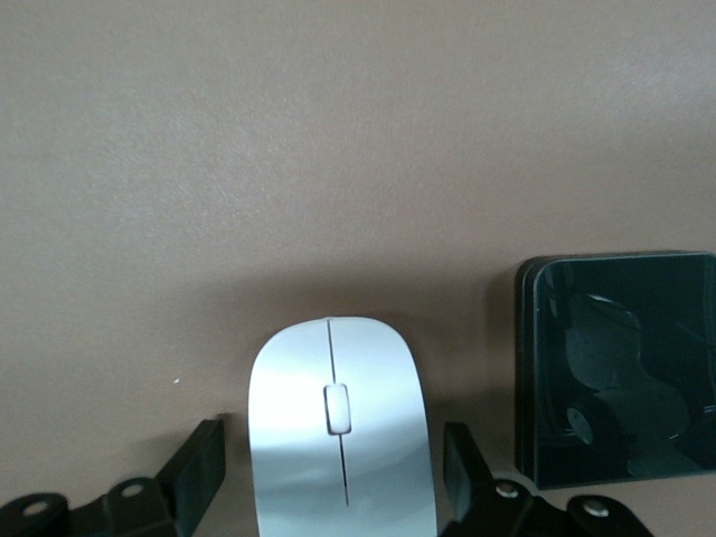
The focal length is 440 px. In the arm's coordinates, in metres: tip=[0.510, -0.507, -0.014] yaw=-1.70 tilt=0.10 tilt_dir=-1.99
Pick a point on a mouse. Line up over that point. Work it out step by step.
Mouse: pixel (339, 442)
Where the gripper would land: (334, 437)
Error right in the picture ≈ 0.001 m
Error up in the picture ≈ 0.011 m
Picture right, in the arm's axes = (cos(yaw), sin(yaw)) = (cos(-1.70), sin(-1.70)) = (-0.129, -0.992)
Picture up, in the arm's axes = (-sin(yaw), cos(yaw)) = (0.992, -0.129)
Move = error right * picture right + error up * picture up = 0.001 * (-0.129, -0.992) + 0.011 * (0.992, -0.129) = (0.011, -0.002) m
New position = tip + move = (0.510, -0.507) + (0.011, -0.002) = (0.521, -0.509) m
Distance to move = sqrt(0.011^2 + (-0.002)^2) = 0.011 m
Lined up to begin with (within 0.02 m)? 0.011 < 0.02, so yes
